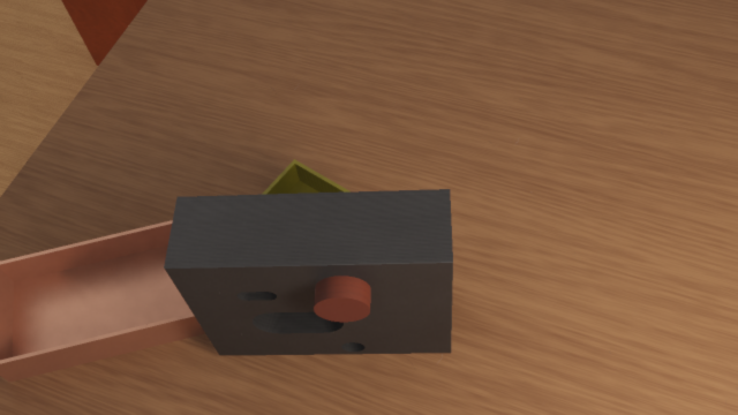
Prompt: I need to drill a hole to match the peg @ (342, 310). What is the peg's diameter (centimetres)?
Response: 3.8

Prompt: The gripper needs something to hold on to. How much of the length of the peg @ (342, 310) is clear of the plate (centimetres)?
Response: 1.6

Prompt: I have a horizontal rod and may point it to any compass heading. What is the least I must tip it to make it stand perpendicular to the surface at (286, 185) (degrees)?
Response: 2

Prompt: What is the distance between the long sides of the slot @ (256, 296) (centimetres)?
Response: 1.3

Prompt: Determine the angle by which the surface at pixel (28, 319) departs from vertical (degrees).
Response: 90

